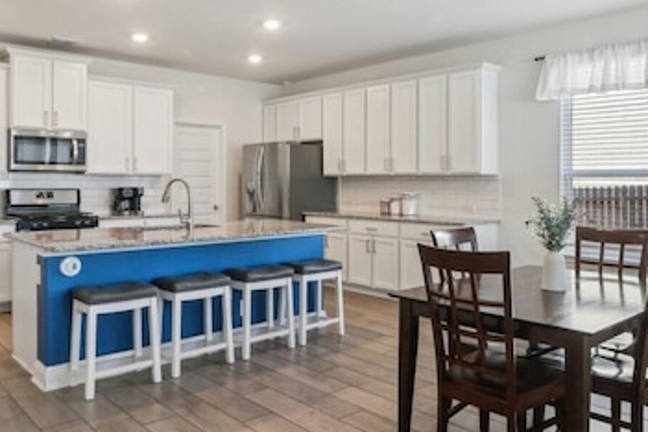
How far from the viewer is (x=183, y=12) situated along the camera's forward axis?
462 centimetres

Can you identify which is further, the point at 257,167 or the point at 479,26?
the point at 257,167

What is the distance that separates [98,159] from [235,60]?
1.86 m

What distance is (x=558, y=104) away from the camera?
5165 mm

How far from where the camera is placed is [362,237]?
629 cm

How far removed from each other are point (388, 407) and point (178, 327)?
1.44 meters

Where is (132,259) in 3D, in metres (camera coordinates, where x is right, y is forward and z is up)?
(-1.29, 3.84, -0.29)

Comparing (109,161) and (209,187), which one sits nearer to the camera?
(109,161)

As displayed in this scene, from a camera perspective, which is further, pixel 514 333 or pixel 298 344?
pixel 298 344

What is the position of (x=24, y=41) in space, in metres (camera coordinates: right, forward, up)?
(-2.98, 5.60, 1.74)

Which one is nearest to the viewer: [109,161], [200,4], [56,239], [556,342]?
[556,342]

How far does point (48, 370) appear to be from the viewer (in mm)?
3486

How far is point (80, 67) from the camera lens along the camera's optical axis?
5745 mm

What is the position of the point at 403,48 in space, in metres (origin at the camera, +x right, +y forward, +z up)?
(0.84, 5.97, 1.77)

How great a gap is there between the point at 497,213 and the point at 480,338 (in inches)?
142

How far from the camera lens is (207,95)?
7.27 m

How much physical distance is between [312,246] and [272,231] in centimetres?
76

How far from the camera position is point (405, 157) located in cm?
605

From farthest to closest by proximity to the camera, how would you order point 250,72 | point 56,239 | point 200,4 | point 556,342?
1. point 250,72
2. point 200,4
3. point 56,239
4. point 556,342

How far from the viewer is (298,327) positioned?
4606 millimetres

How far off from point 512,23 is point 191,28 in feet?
9.42

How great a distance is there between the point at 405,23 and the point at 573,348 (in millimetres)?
3616

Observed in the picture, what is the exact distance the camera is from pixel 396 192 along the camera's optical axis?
6.60 meters
